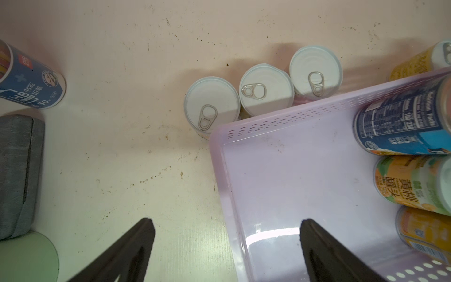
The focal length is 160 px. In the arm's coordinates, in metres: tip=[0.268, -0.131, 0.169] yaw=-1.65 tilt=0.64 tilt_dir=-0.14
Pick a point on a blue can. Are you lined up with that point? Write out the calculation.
Blue can: at (403, 124)
Where the gripper would land, going straight down: (223, 199)
Offset right in the picture ≈ 0.223 m
Offset up in the picture ≈ 0.080 m
Picture right, in the arm's axes = (cos(yaw), sin(yaw)) = (cos(-1.65), sin(-1.65)) = (-0.079, -0.997)
Picture up, in the arm's axes = (-sin(yaw), cos(yaw)) = (0.997, -0.079)
Move = offset right × picture right + offset up × picture up = 0.223 × (-0.079, -0.997) + 0.080 × (0.997, -0.079) = (0.062, -0.229) m
Goal = tip + move = (0.268, -0.131) + (0.062, -0.229) = (0.330, -0.360) m
Distance to move = √(0.062² + (-0.229)²) = 0.237 m
Lined up (within 0.02 m)? 0.237 ≥ 0.02, so no
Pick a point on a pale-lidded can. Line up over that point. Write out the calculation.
Pale-lidded can: at (412, 179)
Where the gripper would land, going straight down: (223, 199)
Offset right in the picture ≈ 0.253 m
Offset up in the picture ≈ 0.016 m
Picture right, in the arm's axes = (cos(yaw), sin(yaw)) = (cos(-1.65), sin(-1.65)) = (-0.079, -0.997)
Picture up, in the arm's axes = (-sin(yaw), cos(yaw)) = (0.997, -0.079)
Move = offset right × picture right + offset up × picture up = 0.253 × (-0.079, -0.997) + 0.016 × (0.997, -0.079) = (-0.004, -0.254) m
Goal = tip + move = (0.268, -0.131) + (-0.004, -0.254) = (0.264, -0.385) m
Distance to move = √((-0.004)² + (-0.254)²) = 0.254 m
Lined up before the move (within 0.02 m)? 0.254 ≥ 0.02, so no
